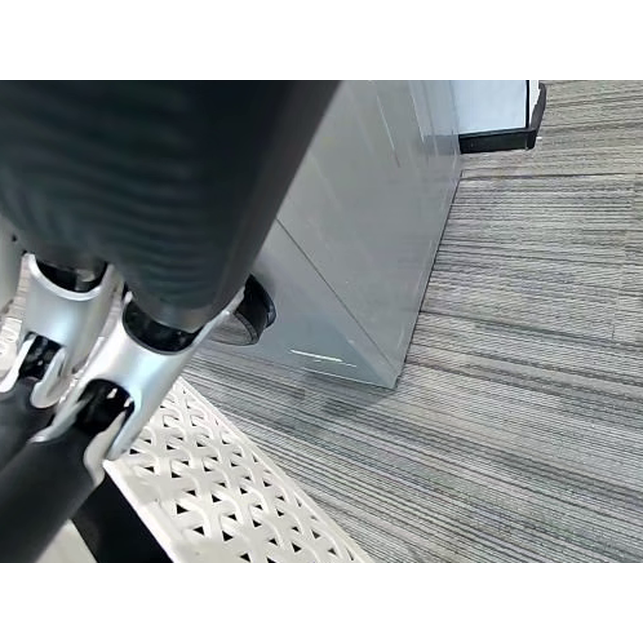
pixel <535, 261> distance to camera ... 30.4 inches
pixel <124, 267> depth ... 2.7 inches
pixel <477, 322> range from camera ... 29.8 inches
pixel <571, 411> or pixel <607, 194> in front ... pixel <571, 411>
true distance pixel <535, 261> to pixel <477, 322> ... 6.1 inches
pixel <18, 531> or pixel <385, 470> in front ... pixel <18, 531>
